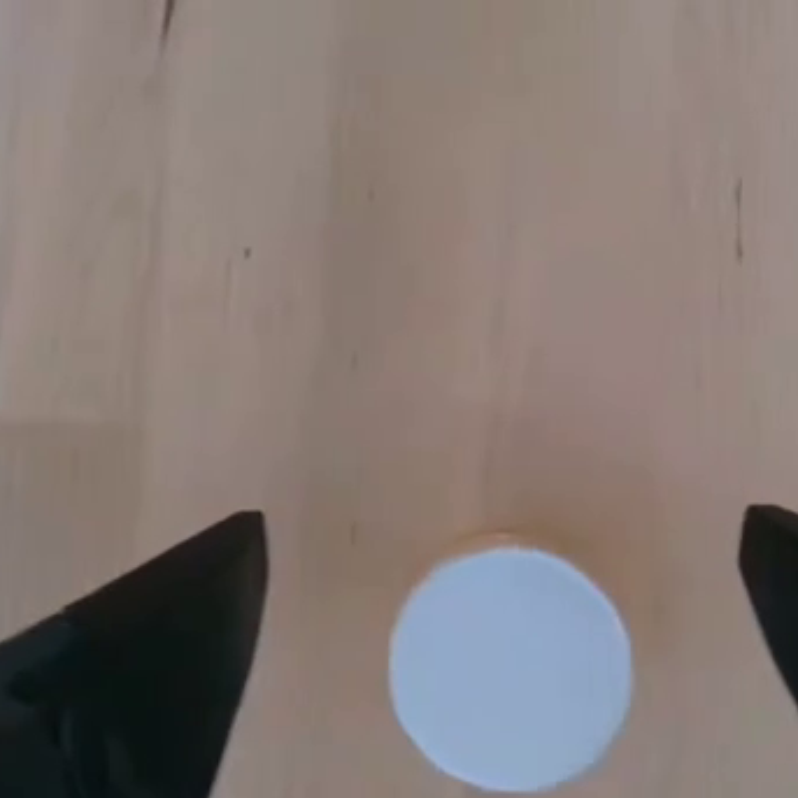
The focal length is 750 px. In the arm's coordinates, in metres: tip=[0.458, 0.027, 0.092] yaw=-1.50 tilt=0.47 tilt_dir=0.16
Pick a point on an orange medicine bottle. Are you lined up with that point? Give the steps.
Orange medicine bottle: pixel (510, 664)
Where the gripper would land: (501, 520)
Gap right in the picture ≈ 0.000 m
Gap up in the picture ≈ -0.024 m
Picture right, in the arm's axes = (cos(yaw), sin(yaw)) = (cos(-1.50), sin(-1.50)) = (0.071, -0.997)
Picture up, in the arm's axes = (-sin(yaw), cos(yaw)) = (0.997, 0.071)
Move = gap right * picture right + gap up * picture up = 0.000 * (0.071, -0.997) + (-0.024) * (0.997, 0.071) = (-0.024, -0.002) m
Goal = tip + move = (0.458, 0.027) + (-0.024, -0.002) = (0.434, 0.025) m
Length of the move = sqrt((-0.024)^2 + (-0.002)^2) = 0.024 m
Lined up (within 0.02 m)? 0.024 >= 0.02, so no
